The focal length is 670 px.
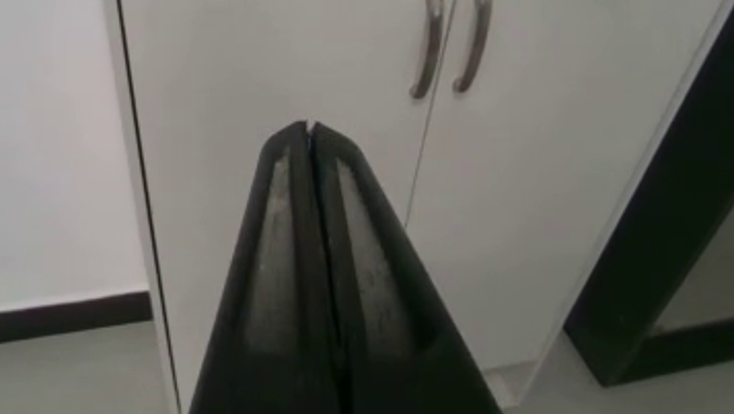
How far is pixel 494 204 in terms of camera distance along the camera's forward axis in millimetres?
747

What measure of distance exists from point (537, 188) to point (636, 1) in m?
0.218

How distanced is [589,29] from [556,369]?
76.3cm

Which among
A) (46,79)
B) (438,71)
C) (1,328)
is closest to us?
(438,71)

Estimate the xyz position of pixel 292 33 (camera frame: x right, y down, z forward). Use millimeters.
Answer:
(-57, -131, 499)

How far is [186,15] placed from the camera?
1.483 ft

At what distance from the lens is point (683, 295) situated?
103.1 cm

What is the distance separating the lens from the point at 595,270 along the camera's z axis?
44.55 inches

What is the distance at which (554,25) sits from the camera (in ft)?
1.948

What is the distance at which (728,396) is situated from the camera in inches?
49.69

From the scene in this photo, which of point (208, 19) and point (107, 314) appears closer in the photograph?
point (208, 19)

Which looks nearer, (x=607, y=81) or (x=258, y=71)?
(x=258, y=71)

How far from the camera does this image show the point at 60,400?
1021 millimetres

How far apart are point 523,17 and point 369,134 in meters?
0.160

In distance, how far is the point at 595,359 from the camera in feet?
3.870

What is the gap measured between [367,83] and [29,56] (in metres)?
0.448

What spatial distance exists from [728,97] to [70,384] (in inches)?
39.72

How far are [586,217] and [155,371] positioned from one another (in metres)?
0.706

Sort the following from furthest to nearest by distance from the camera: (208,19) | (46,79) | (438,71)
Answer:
(46,79)
(438,71)
(208,19)

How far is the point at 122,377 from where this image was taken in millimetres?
1064

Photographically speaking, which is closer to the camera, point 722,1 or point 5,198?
point 722,1

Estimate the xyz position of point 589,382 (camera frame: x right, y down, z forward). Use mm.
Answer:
(369, 296, 1226)

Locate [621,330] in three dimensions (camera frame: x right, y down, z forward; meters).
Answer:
(0.381, 0.187, 1.105)
